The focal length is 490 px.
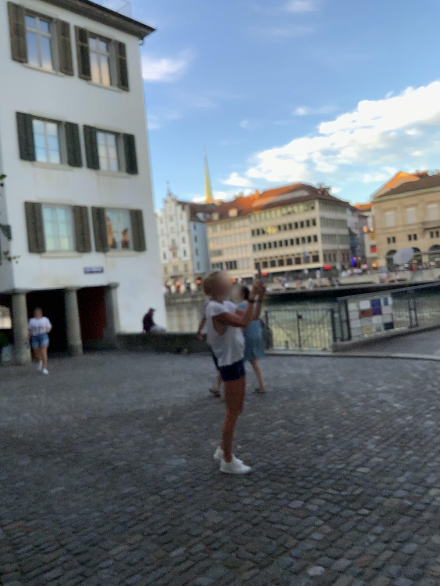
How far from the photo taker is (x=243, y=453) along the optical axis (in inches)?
170

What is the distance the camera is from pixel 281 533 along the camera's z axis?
2.94 meters

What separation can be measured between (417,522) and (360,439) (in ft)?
5.13

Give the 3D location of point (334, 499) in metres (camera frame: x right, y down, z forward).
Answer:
(0.78, 1.44, 3.34)

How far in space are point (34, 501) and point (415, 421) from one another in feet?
11.8

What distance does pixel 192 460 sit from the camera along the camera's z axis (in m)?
4.30

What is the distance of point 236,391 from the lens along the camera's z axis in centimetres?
394

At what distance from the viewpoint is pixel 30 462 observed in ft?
15.7

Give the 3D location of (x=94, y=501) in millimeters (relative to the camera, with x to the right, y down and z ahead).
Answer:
(-933, 1603, 3691)

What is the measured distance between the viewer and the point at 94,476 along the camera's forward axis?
421cm

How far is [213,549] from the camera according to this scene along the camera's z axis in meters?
2.84

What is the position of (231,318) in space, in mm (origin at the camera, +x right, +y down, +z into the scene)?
(97, 245, 3840)

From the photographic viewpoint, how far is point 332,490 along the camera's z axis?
3.48 meters

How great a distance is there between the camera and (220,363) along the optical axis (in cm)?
396
